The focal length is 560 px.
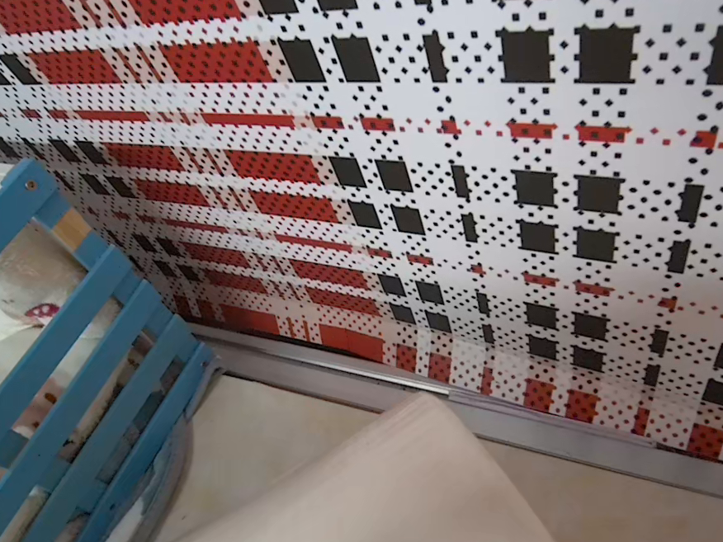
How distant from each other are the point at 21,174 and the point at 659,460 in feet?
1.407

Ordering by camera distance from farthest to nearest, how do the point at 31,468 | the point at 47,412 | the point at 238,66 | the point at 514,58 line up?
the point at 47,412
the point at 31,468
the point at 238,66
the point at 514,58

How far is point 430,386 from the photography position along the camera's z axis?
437mm

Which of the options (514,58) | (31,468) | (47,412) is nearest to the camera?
(514,58)

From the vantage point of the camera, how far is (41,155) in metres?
0.471

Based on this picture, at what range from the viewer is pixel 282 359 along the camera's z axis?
1.666 ft

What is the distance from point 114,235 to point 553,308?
403 mm

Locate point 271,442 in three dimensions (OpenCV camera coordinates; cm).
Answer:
(-7.1, 12.9, 43.2)

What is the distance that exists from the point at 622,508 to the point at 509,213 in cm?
18.6

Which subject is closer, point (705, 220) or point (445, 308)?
point (705, 220)

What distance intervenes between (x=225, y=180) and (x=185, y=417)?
0.196m

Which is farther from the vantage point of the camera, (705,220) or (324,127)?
(324,127)

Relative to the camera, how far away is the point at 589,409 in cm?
38.1

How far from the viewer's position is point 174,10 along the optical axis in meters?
0.294

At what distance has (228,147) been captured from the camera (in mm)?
363

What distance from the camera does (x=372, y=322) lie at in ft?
1.504

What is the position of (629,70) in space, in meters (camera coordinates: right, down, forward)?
(0.103, -0.071, 0.221)

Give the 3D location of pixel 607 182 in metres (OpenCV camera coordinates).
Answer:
(0.115, -0.037, 0.261)

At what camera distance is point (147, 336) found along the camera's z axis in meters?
0.441

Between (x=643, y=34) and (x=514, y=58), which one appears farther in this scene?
(x=514, y=58)

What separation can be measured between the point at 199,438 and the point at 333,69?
30.5 cm

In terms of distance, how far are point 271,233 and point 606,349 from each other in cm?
24.6

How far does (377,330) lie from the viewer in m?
0.460
